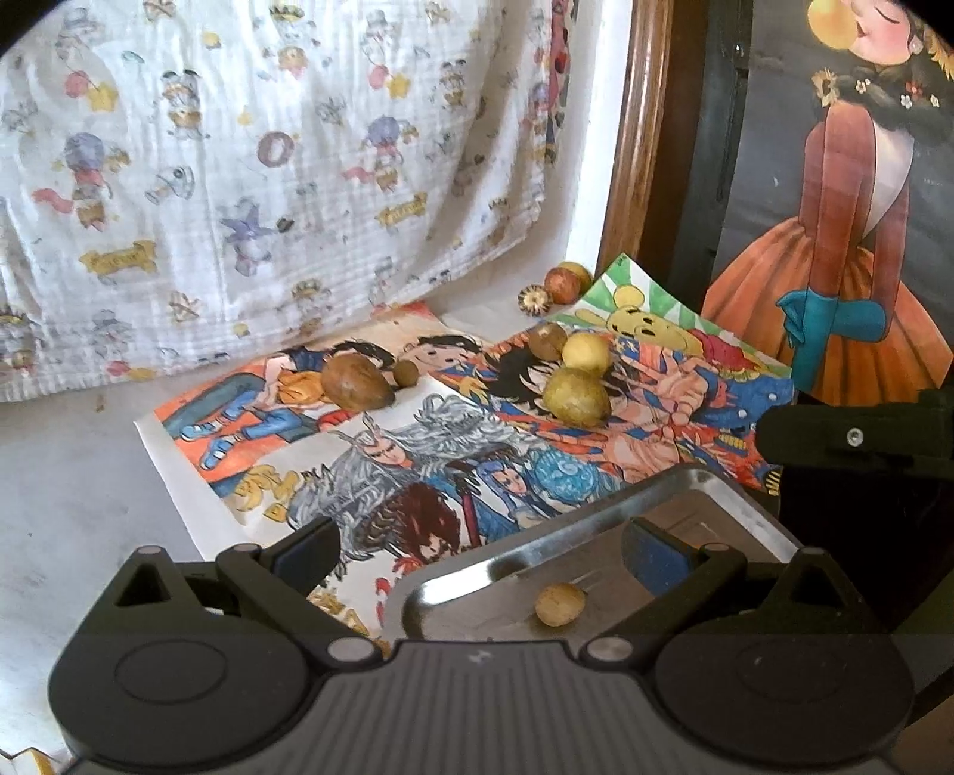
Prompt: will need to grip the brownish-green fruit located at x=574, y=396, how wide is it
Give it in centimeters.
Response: Looks like 6.6 centimeters.

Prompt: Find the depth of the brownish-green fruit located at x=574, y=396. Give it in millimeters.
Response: 395 millimeters.

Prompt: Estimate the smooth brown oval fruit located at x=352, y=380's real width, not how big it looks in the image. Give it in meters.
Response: Looks like 0.057 meters.

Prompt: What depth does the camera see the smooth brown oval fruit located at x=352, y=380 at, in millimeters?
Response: Its depth is about 376 millimeters.

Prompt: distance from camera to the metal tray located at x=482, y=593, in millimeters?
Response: Looks like 256 millimeters.

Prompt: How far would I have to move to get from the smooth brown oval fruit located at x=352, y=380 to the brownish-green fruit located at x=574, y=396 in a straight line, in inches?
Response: ~7.8 inches

